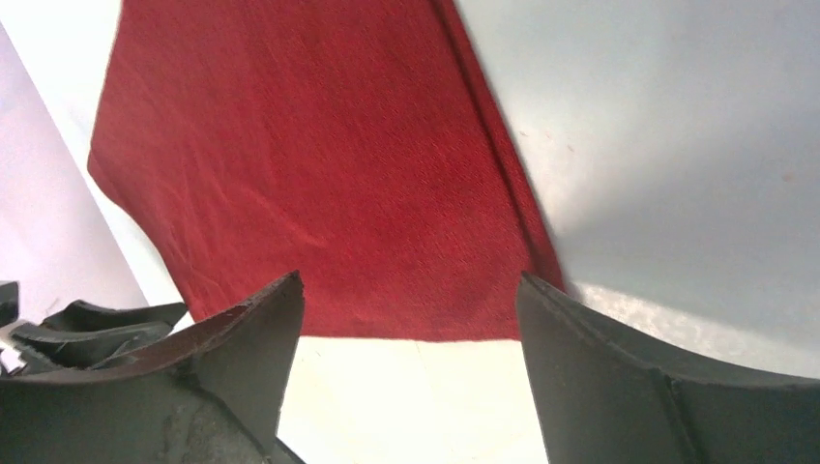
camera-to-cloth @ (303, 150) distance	21.6 cm.
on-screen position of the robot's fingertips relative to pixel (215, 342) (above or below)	Above.
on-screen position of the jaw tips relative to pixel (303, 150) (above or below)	Below.
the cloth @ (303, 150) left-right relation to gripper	Left.
